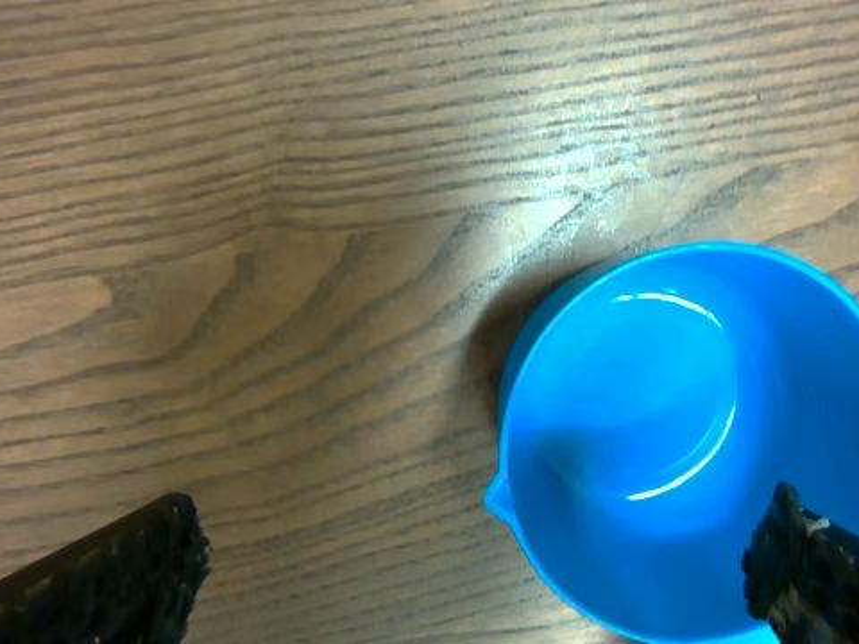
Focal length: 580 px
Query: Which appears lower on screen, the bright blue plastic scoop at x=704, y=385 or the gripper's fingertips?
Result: The gripper's fingertips are lower in the image.
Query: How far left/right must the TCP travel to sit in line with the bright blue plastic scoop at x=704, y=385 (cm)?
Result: 6.1 centimeters to the right, approximately.
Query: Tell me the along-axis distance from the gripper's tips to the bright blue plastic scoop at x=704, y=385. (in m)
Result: The bright blue plastic scoop at x=704, y=385: 0.069 meters.
